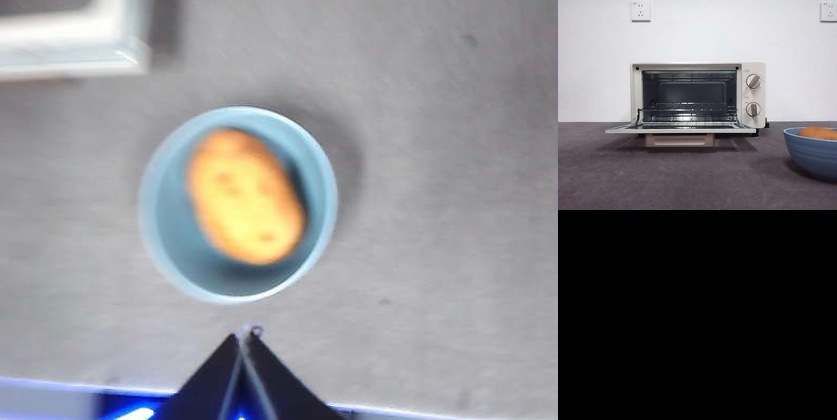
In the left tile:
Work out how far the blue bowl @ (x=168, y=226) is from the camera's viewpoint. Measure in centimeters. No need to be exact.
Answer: ~32cm
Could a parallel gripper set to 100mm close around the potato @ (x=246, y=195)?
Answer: Yes
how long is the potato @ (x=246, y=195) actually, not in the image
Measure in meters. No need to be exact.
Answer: ~0.09m
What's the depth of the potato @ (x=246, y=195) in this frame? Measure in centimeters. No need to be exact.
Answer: ~30cm
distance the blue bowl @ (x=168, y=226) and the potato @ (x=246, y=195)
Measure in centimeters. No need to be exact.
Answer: ~6cm
